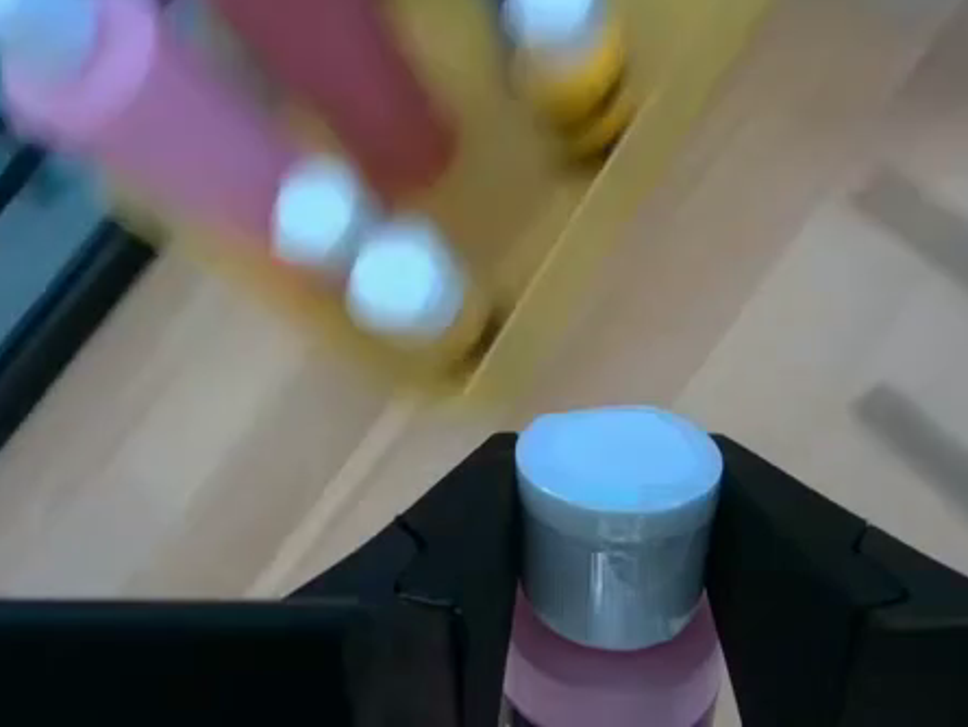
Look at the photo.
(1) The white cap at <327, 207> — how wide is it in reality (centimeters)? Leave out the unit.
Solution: 2.9
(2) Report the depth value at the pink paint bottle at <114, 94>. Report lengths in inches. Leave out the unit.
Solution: 7.3
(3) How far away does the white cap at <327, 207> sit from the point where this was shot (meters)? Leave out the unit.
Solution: 0.203
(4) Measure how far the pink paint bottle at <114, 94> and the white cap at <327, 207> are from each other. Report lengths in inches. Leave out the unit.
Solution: 2.4
